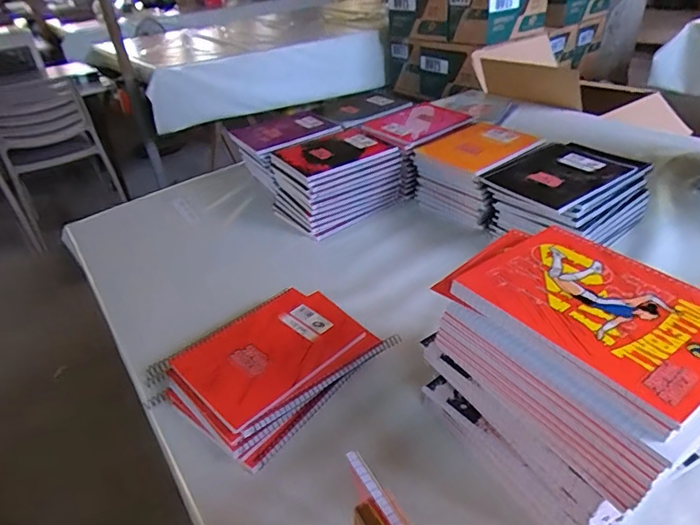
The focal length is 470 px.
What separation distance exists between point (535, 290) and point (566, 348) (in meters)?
0.07

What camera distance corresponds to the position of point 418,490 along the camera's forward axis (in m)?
0.47

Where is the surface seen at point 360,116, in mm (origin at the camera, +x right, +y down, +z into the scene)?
(24, -338, 1074)

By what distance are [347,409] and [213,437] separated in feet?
0.51

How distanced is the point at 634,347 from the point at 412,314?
0.37 m

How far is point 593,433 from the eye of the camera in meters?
0.34

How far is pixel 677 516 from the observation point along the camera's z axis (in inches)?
16.61

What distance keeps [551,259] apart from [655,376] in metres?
0.15

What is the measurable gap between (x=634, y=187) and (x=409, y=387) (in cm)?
52.7

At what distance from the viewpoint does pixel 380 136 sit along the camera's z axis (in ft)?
3.08

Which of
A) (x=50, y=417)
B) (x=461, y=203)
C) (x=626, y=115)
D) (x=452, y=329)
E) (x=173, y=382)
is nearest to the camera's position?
(x=452, y=329)

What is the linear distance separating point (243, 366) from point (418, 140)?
594mm

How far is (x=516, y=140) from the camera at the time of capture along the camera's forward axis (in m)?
0.93

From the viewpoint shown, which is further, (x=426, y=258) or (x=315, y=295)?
(x=426, y=258)

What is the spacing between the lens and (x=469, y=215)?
2.848ft

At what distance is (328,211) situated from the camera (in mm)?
885

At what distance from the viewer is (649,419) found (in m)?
0.31

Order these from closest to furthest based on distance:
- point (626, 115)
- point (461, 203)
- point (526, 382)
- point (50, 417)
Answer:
point (526, 382), point (461, 203), point (626, 115), point (50, 417)

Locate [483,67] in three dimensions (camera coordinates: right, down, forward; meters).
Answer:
(0.434, -0.634, 1.511)

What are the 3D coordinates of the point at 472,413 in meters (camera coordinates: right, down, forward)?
(0.125, 0.154, 0.474)

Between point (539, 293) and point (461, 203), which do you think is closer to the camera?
point (539, 293)

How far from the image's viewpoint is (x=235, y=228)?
1056 millimetres

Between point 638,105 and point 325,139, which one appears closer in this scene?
point 325,139
